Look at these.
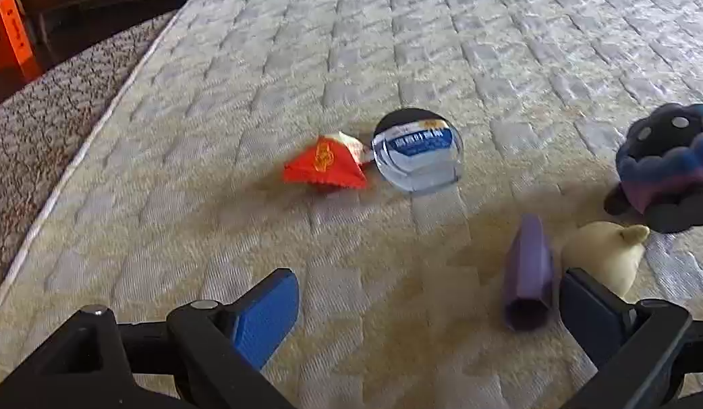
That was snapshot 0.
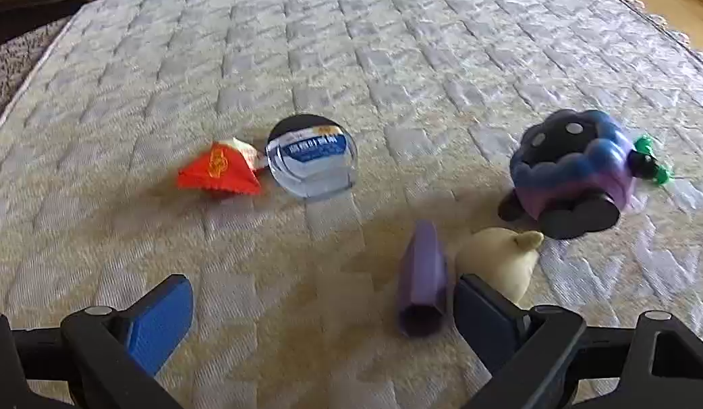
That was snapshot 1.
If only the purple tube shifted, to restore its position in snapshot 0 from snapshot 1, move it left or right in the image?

right

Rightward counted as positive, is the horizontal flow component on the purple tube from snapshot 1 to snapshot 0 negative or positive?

positive

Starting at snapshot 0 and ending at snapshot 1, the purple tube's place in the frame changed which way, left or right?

left

